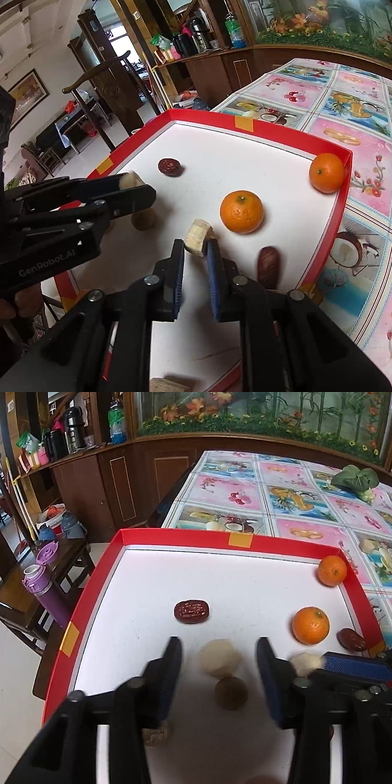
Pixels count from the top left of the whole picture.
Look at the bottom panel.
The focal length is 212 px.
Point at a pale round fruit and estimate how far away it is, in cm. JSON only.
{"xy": [219, 659], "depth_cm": 14.2}
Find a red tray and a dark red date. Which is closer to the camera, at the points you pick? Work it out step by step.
Red tray: at (187, 535), depth ≈ 21.9 cm
Dark red date: at (191, 611), depth ≈ 16.3 cm
Depths: 16.3 < 21.9
Closer to the camera: dark red date
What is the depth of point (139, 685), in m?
0.077
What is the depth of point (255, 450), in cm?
105.5
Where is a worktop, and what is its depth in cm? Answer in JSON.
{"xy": [290, 492], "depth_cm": 38.9}
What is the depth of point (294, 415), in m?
0.932
